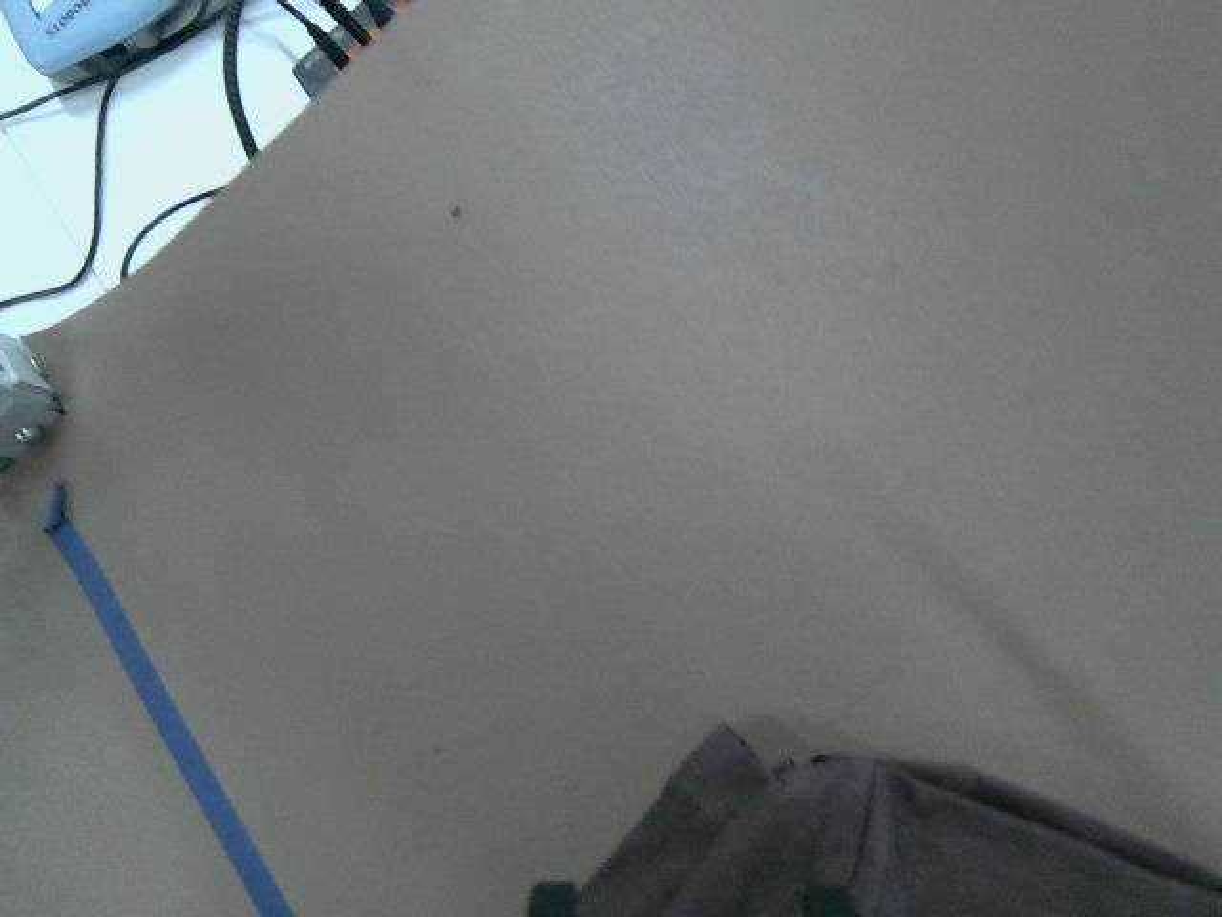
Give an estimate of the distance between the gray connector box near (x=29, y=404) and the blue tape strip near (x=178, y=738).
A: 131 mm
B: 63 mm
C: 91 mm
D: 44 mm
A
